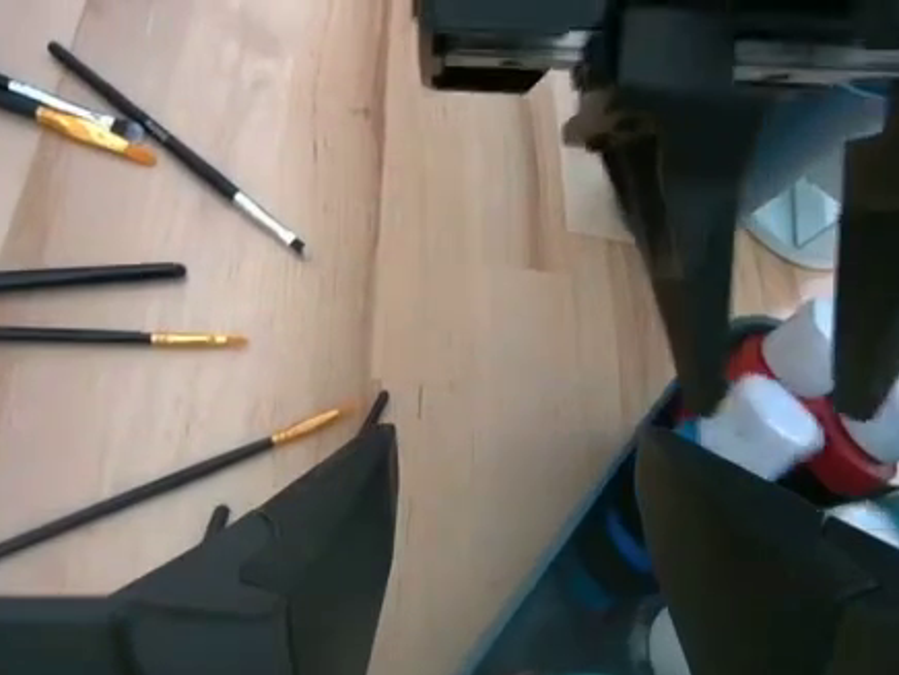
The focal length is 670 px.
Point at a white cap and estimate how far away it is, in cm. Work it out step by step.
Location: (796, 343)
Endpoints: (797, 310), (797, 395)
Apparent size = 395 − 310 = 85 px
Real size ≈ 2.6 cm
Distance from the camera = focal length × real size / apparent size = 670 × 2.6 / 85 = 20.5 cm
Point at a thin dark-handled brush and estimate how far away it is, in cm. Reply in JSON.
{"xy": [128, 498], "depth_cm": 22.2}
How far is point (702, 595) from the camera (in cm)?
8.4
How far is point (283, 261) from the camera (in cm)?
27.6
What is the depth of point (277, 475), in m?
0.241
